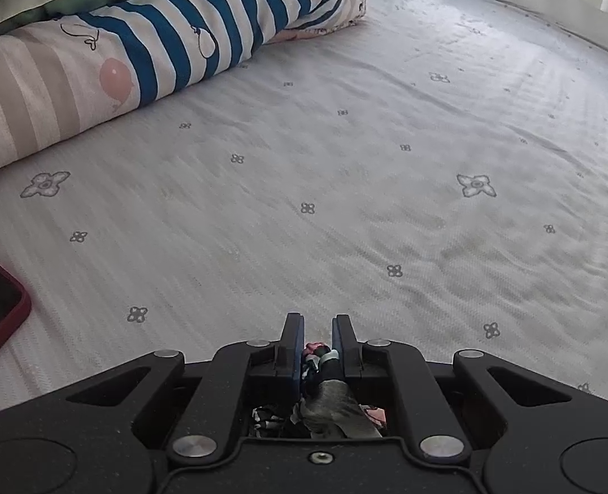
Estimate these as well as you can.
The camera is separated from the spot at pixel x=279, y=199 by 33.4 cm.
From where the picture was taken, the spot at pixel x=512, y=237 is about 33.5 cm away.
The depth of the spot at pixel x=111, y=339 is 23.1 cm.
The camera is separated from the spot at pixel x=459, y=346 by 25.6 cm.
